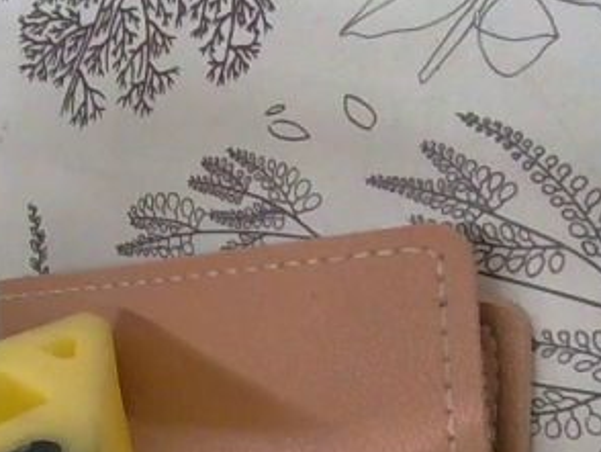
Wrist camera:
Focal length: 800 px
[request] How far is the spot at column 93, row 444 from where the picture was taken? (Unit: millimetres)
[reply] approximately 75 mm
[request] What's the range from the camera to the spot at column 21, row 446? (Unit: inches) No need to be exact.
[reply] approximately 3 in
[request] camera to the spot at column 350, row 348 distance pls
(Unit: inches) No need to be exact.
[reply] approximately 4 in
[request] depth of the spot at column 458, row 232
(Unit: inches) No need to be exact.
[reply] approximately 4 in
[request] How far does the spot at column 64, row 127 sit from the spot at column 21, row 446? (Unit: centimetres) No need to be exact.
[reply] approximately 7 cm
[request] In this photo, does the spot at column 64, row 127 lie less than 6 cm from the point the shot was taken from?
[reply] no
